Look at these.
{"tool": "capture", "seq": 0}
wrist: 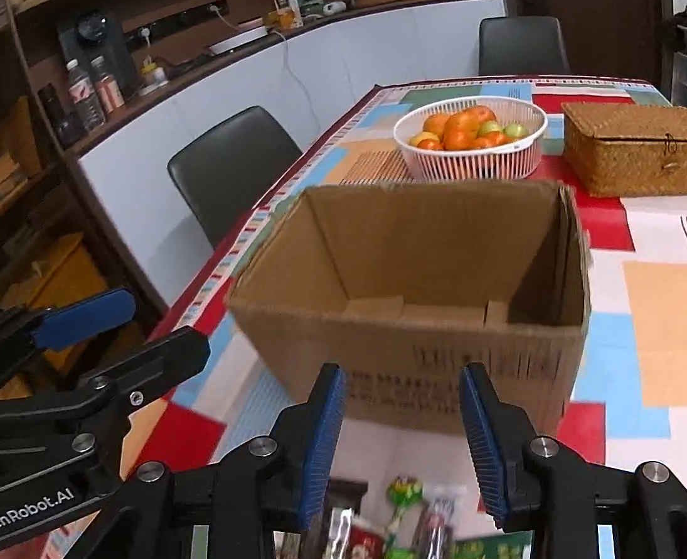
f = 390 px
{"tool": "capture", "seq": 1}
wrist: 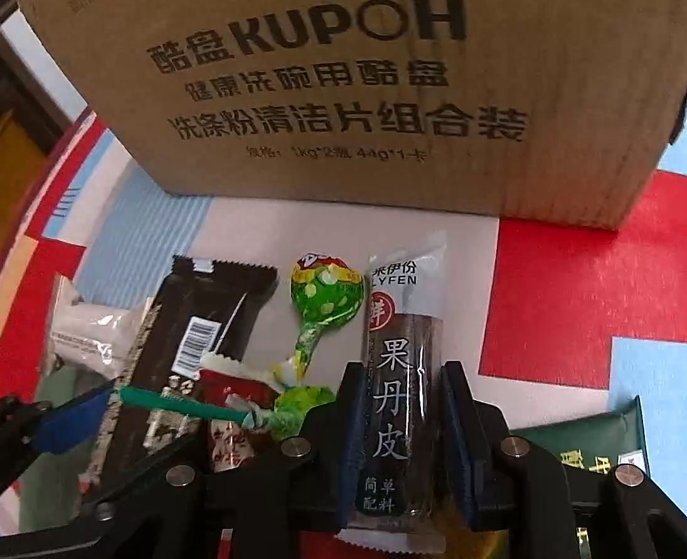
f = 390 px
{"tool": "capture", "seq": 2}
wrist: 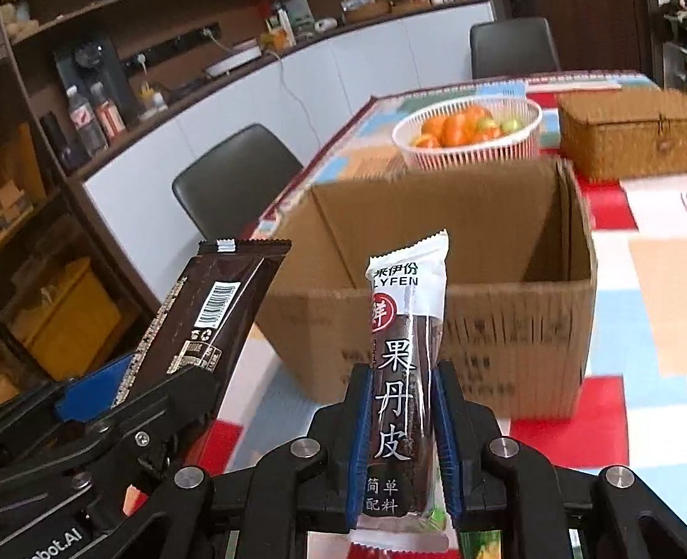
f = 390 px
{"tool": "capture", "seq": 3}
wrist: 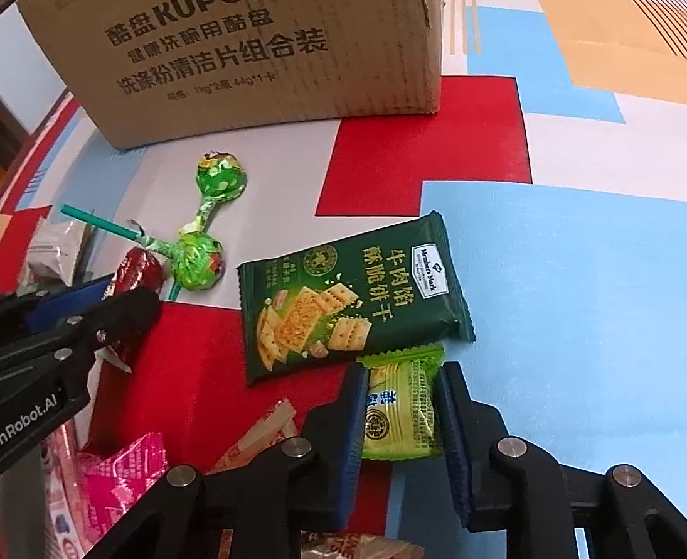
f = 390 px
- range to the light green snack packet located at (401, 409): 110 millimetres.
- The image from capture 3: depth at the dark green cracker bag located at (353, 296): 135 millimetres.
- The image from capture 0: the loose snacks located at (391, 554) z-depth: 215 millimetres.
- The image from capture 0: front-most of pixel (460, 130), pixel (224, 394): Pixel (224, 394).
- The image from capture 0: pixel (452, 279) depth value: 354 millimetres.
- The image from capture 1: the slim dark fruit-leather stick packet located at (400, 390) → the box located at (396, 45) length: 93 millimetres.
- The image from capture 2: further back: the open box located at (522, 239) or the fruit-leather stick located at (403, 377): The open box.
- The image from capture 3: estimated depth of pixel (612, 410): 103 millimetres.
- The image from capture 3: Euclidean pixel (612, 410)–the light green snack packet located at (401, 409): 74 millimetres.
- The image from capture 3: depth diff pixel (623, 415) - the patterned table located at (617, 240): -27 millimetres.
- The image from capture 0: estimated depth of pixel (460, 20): 1493 millimetres.
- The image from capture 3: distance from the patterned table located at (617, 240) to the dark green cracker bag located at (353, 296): 110 millimetres.
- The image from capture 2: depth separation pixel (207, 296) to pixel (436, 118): 472 millimetres.
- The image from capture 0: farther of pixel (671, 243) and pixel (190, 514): Pixel (671, 243).
